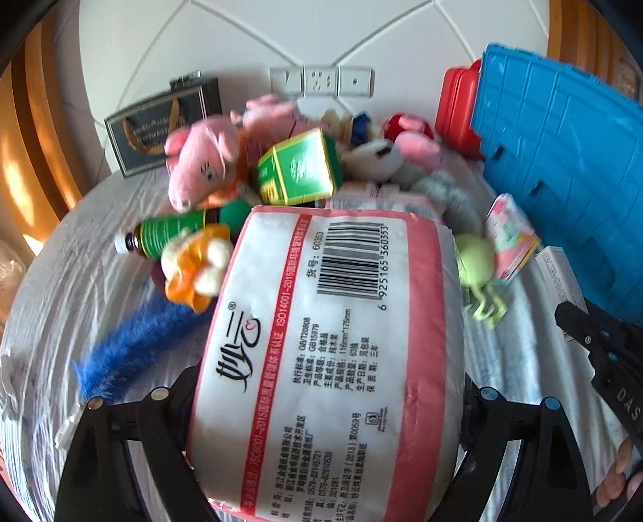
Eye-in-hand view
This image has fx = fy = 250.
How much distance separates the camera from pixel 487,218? Around 25.8 cm.
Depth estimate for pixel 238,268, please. Around 8.8 cm.
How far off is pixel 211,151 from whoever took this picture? Around 22.7 cm.
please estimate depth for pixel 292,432 Around 5.9 cm.
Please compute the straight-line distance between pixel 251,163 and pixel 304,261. Around 22.7 cm.
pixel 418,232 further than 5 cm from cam Yes.
